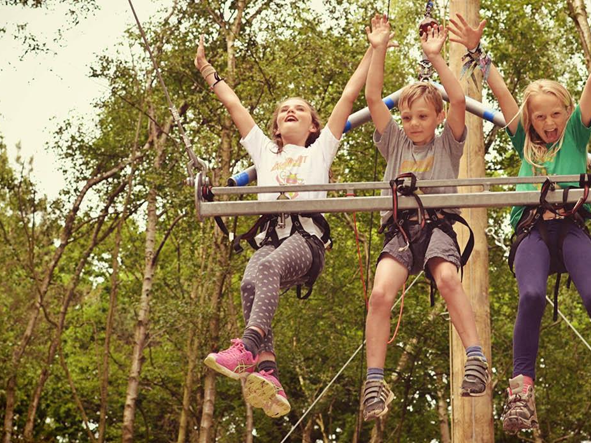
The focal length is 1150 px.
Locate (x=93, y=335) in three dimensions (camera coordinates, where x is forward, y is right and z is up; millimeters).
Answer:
(28695, -4972, -2819)

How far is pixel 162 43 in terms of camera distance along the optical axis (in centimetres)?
1933

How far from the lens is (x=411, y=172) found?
18.3ft

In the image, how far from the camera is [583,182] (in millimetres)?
5083

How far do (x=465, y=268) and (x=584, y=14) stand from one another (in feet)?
25.0

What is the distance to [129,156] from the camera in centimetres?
2323

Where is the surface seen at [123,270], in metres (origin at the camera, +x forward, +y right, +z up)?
(24.25, -3.59, -1.02)

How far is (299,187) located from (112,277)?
1996 cm

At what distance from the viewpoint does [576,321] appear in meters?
22.9

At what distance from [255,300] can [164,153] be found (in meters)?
16.0

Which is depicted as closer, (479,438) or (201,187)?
(201,187)

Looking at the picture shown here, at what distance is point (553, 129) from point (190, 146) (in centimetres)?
175

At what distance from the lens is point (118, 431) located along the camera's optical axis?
26963 millimetres

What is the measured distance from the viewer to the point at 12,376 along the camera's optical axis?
22.6m

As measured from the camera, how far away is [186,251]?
77.9 feet

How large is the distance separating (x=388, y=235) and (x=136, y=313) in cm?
1657

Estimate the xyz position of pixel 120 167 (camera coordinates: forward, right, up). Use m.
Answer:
(22.52, -3.38, 1.06)

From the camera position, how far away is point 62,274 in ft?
107

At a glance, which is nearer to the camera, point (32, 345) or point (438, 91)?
point (438, 91)

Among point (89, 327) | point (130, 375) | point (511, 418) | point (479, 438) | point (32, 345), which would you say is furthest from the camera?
point (89, 327)

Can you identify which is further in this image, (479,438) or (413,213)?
(479,438)

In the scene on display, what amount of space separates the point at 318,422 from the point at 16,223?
26.3 ft

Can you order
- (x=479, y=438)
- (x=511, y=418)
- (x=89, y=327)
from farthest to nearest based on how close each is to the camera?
(x=89, y=327) → (x=479, y=438) → (x=511, y=418)
